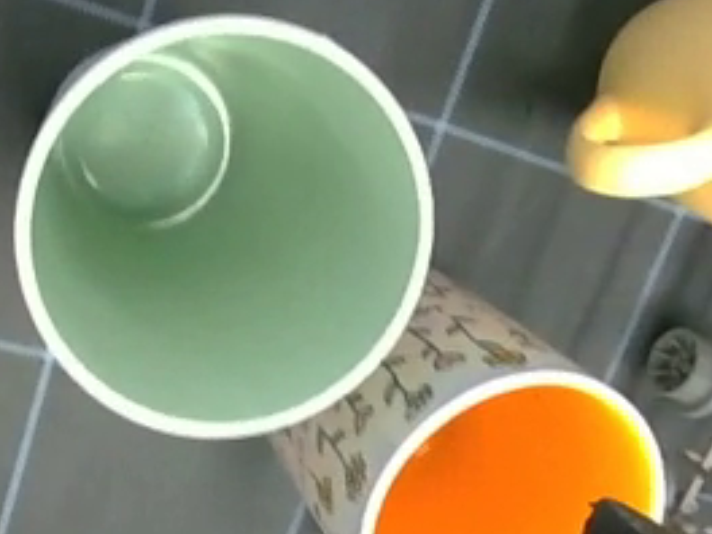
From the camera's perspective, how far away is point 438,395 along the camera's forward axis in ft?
0.854

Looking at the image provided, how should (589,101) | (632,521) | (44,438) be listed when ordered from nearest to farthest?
(632,521) → (44,438) → (589,101)

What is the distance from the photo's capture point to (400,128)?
0.734 feet

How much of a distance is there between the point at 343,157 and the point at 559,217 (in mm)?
154

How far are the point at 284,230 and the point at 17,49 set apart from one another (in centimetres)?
10.1

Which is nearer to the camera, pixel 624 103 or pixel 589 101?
pixel 624 103

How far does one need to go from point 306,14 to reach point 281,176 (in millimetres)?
70

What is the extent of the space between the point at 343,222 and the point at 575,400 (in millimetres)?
87

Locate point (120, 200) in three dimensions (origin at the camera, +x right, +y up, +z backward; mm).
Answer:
(-75, 20, -336)

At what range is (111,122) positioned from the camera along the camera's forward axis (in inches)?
12.88

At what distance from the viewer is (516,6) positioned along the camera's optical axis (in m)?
0.363

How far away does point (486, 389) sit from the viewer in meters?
0.257

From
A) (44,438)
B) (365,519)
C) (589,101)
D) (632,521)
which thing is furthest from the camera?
(589,101)

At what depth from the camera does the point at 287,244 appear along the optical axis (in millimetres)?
283

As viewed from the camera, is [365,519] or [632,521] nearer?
[632,521]

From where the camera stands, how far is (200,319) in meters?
0.275

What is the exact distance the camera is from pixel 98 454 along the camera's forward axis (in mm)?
355

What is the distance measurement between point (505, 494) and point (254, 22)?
191 mm

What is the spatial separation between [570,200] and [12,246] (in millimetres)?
194

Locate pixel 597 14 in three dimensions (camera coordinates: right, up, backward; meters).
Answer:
(0.081, 0.084, -0.374)

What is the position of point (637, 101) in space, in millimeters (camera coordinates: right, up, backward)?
(87, 50, -342)

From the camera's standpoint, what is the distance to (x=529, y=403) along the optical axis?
334mm
